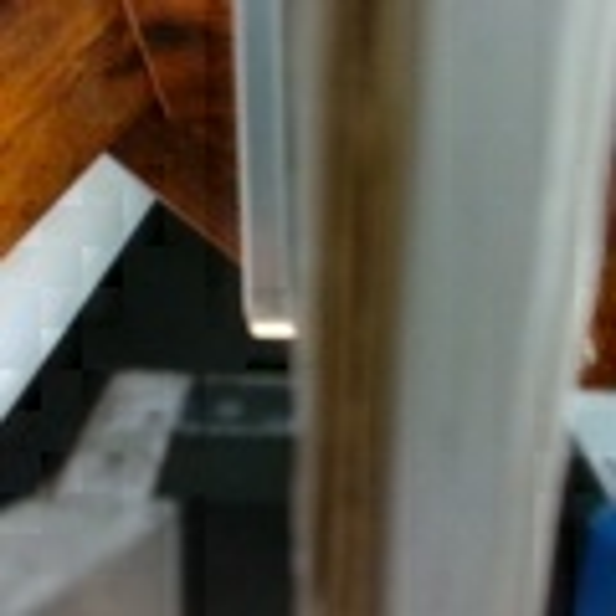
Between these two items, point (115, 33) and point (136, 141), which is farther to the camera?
point (136, 141)

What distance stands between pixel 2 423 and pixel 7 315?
180 millimetres

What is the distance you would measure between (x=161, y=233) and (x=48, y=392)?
0.143m

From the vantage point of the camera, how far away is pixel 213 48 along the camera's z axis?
0.280m

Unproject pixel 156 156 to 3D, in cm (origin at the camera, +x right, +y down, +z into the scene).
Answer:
(-7.8, -7.8, 34.7)

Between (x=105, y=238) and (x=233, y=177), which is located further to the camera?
(x=105, y=238)

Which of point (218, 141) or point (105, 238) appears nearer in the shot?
point (218, 141)

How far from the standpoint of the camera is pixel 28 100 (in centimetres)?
26.8

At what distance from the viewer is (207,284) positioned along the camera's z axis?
0.569 m

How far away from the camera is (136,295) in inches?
22.28

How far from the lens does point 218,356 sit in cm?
57.8

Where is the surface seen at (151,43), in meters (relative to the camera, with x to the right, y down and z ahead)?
(-0.065, -0.104, 0.284)

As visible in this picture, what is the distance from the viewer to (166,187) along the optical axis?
0.348 meters

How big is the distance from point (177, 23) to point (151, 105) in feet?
0.264

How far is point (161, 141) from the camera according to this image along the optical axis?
1.137 ft

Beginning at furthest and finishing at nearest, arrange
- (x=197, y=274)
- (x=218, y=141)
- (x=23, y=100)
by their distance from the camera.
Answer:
1. (x=197, y=274)
2. (x=218, y=141)
3. (x=23, y=100)

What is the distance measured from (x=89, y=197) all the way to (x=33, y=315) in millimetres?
89

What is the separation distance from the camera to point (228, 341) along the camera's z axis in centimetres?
57.6

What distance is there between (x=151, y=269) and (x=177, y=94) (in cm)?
26.0

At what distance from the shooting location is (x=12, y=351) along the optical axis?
463 mm

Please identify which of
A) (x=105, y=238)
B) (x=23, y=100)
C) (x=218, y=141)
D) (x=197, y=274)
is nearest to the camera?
(x=23, y=100)

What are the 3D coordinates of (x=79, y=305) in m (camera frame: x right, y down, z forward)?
(-0.166, -0.018, 0.512)

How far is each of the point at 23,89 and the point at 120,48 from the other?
48 mm
